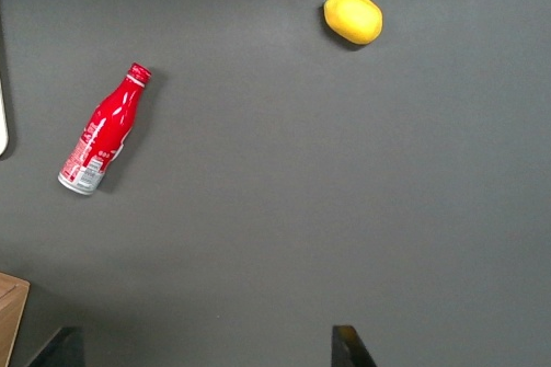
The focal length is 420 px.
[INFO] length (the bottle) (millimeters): 187
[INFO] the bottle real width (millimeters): 51
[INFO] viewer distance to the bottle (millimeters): 544
